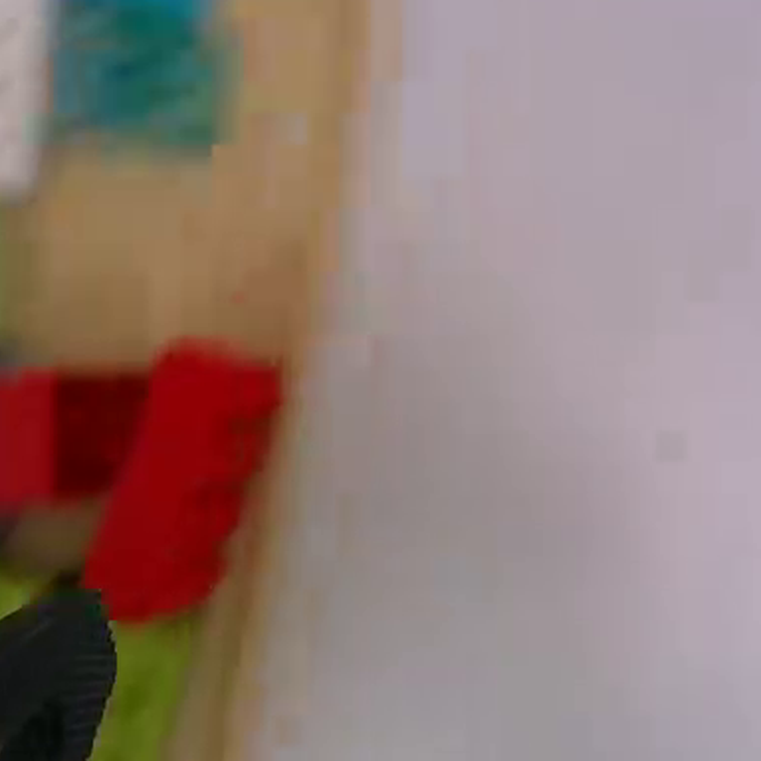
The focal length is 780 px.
Should a person facing the camera turn left to look at the red block at (183, 484)? Return JSON.
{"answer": "no"}
In standard image coordinates, is the x value of the red block at (183, 484) greater than half the image width? Return JSON.
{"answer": "no"}
